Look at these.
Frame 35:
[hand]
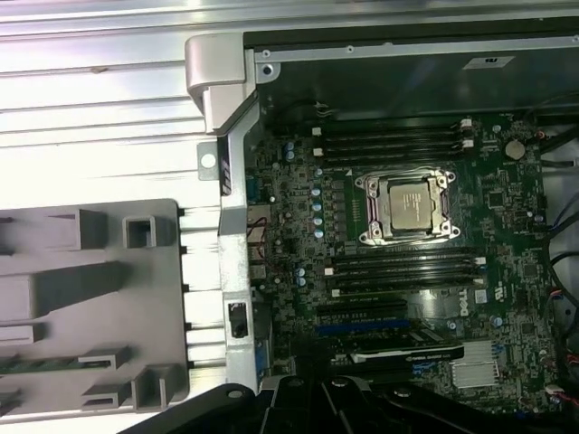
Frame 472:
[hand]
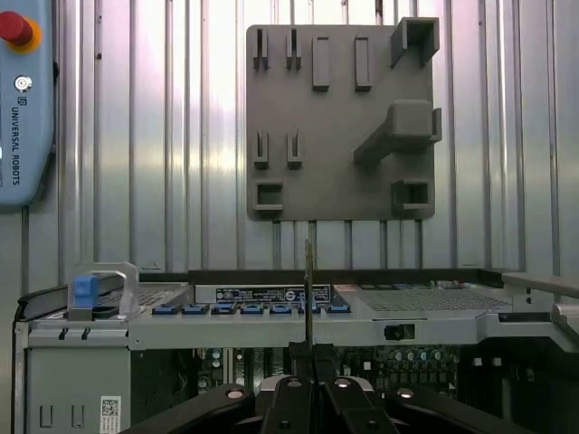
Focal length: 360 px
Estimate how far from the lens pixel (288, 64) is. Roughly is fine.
389 millimetres.
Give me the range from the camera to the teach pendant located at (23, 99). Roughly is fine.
362 millimetres.
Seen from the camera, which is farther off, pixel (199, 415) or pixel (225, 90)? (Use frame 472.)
Pixel (225, 90).
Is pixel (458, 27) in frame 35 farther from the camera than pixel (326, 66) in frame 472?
No.
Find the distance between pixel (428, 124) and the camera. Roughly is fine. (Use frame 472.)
257 millimetres.
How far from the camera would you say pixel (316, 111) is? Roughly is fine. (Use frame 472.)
395 millimetres.
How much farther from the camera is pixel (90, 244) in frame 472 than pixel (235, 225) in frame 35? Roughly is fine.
184 millimetres.
